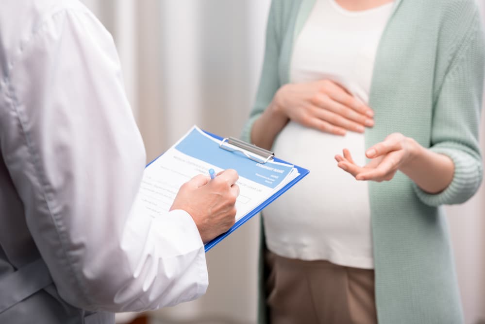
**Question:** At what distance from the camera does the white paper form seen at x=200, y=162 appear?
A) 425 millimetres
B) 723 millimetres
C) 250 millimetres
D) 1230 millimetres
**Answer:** D) 1230 millimetres

